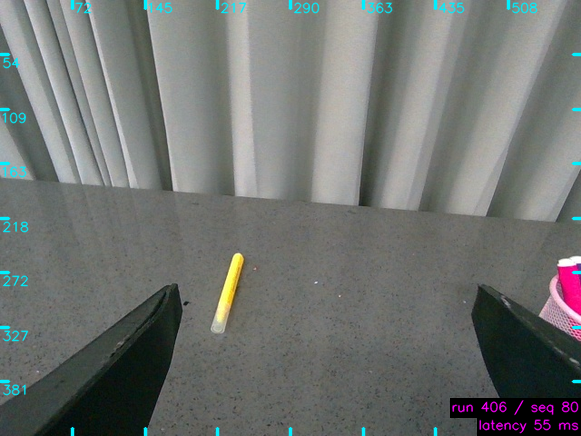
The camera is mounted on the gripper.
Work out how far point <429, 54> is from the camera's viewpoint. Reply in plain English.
About 52.7 centimeters from the camera.

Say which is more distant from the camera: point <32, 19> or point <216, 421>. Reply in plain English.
The farther one is point <32, 19>.

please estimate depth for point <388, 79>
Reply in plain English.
I'd estimate 58.9 centimeters.

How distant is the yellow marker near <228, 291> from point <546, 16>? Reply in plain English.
My estimate is 55.4 centimeters.

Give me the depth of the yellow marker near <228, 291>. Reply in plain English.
The depth is 44.2 centimeters.

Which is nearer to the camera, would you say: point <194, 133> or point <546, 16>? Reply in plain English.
Point <546, 16>, I think.

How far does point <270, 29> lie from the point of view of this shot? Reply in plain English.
Depth: 53.5 centimeters.

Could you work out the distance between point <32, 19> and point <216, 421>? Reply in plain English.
Just about 61.4 centimeters.

